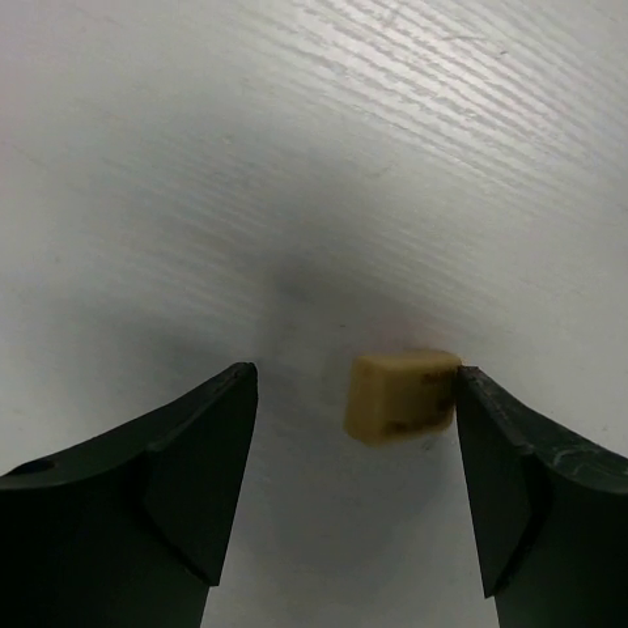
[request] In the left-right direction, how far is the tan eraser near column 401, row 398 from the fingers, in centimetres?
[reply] 1.3 cm to the right
